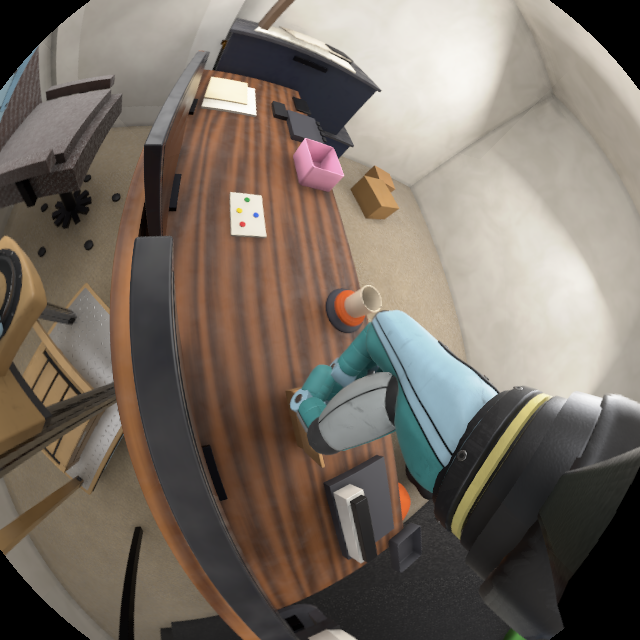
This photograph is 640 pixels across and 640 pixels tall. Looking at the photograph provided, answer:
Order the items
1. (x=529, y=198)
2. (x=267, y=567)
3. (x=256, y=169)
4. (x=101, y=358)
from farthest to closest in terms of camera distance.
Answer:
(x=529, y=198) → (x=101, y=358) → (x=256, y=169) → (x=267, y=567)

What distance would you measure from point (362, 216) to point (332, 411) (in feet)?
7.205

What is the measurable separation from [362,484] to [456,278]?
2716mm

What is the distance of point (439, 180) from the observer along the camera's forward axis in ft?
8.098

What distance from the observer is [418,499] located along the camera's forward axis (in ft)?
5.133

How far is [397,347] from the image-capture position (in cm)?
10.3

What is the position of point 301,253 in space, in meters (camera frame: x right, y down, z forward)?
(-0.048, -0.174, 0.604)

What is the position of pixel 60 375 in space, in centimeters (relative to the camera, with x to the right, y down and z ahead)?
(-91.2, 19.5, 45.3)

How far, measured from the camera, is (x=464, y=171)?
2.145m

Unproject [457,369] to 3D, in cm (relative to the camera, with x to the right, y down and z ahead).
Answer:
(5.1, 1.8, 7.7)

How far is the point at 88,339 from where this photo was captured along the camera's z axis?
64.6 cm

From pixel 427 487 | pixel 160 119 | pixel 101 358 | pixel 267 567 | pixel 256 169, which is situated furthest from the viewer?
pixel 101 358

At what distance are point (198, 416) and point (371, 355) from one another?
398 mm

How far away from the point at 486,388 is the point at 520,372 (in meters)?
2.845

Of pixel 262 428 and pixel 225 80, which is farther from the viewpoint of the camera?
pixel 225 80

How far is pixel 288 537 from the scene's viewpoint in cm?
38.4

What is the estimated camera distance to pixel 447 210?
247.4cm

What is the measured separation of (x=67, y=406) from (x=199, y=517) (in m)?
0.496

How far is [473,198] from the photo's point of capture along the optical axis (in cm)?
214.5

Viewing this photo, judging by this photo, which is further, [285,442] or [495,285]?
[495,285]

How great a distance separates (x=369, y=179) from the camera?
6.232 feet

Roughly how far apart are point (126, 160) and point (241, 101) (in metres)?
1.102
